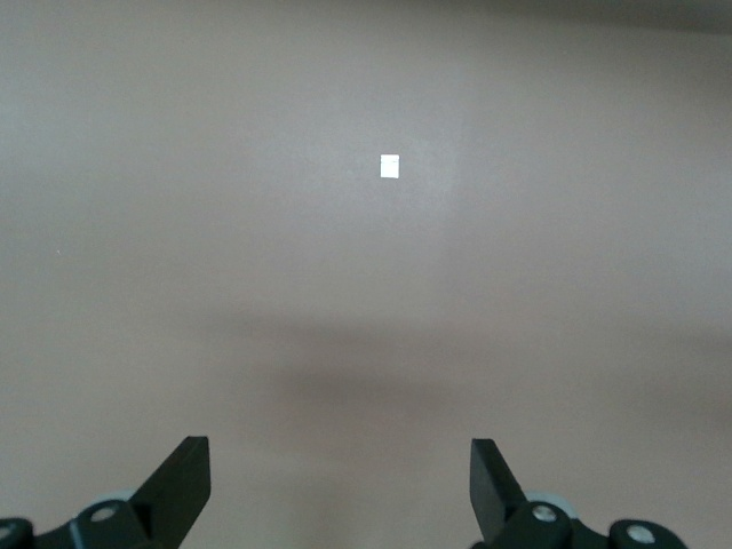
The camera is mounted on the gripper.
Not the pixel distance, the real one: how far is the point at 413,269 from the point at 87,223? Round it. A straight line from the point at 413,269 to the point at 87,223 would be 46 centimetres long.
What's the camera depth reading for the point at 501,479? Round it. Looking through the camera, the point at 501,479 is about 12 centimetres away.
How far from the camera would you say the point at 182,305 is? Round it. From the viewpoint of this photo, the point at 182,305 is 63 centimetres away.
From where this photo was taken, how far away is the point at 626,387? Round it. From the lens, the point at 626,387 is about 63 centimetres away.
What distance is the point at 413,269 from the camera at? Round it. In camera coordinates, the point at 413,269 has a depth of 62 centimetres.
